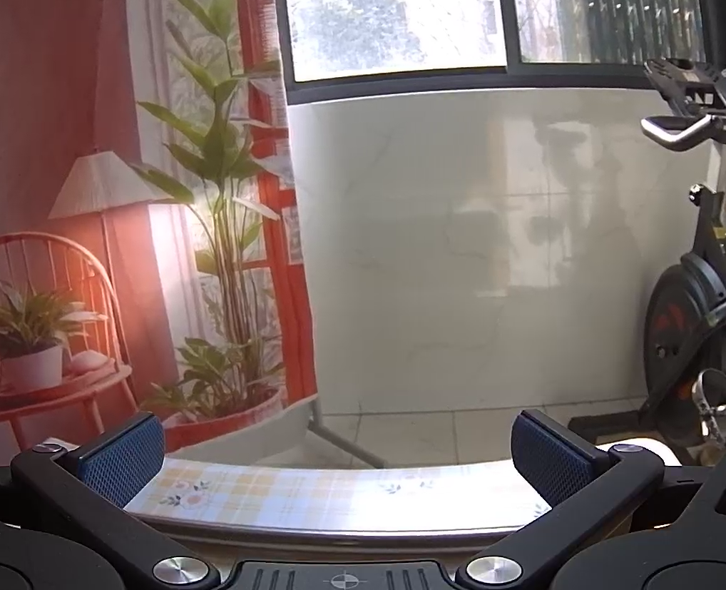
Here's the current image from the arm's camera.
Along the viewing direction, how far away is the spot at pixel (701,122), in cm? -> 72.3 cm.
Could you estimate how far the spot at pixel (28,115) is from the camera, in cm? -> 87.5 cm.
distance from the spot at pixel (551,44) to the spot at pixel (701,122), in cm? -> 88.9 cm.
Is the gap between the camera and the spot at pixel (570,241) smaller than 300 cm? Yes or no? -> Yes.
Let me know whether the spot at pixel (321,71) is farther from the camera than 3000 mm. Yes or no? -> No.
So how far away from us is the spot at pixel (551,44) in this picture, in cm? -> 146.1 cm.
